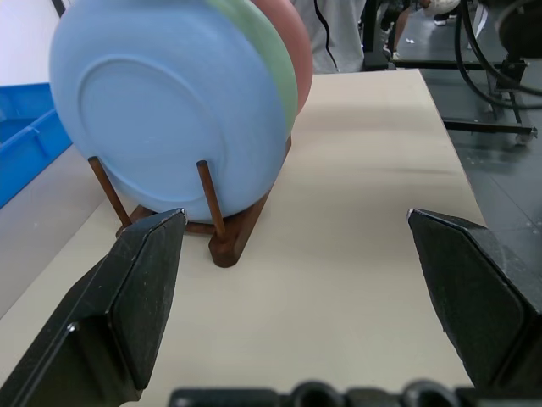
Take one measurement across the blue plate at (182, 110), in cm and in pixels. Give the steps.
Real size ≈ 17.0 cm
Endpoints: (58, 110), (283, 110)
Apparent size = 283 - 58 = 225 px
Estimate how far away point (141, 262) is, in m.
0.069
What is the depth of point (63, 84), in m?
0.232
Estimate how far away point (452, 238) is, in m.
0.079
